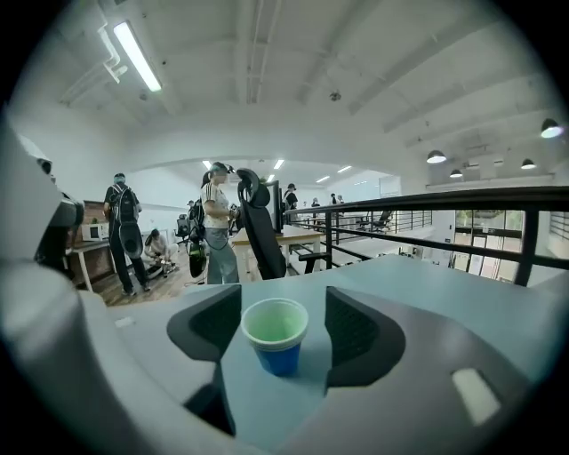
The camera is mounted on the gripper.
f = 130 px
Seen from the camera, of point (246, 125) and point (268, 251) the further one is point (246, 125).
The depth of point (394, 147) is 3.44 meters.
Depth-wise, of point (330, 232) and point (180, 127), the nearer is point (330, 232).
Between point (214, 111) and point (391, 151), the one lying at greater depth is point (391, 151).
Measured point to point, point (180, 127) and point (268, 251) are 3.33 meters apart.
